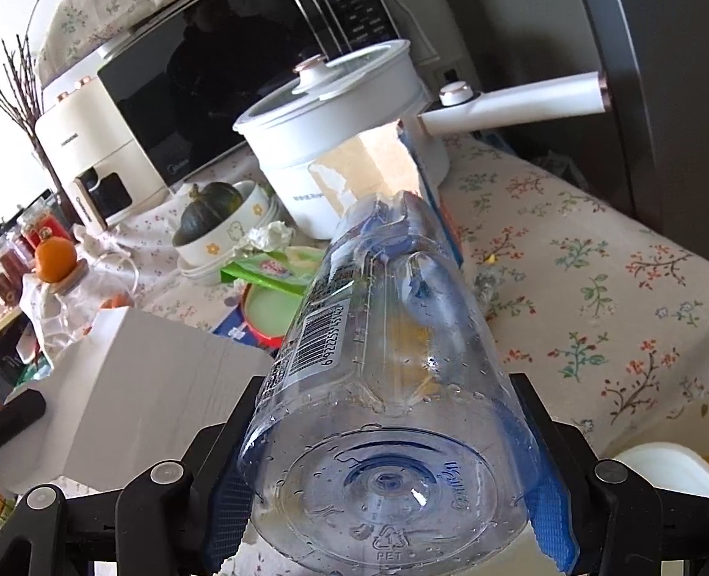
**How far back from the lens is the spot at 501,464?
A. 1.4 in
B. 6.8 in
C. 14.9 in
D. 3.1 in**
D

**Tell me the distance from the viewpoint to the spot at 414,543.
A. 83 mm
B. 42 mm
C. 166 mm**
A

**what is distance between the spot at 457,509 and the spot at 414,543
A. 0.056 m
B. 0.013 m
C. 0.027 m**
B

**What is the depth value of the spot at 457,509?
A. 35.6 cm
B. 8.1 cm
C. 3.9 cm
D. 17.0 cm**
B

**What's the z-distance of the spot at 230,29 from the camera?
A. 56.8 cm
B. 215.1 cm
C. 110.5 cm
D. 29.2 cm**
A

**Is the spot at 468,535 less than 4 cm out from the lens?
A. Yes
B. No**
B

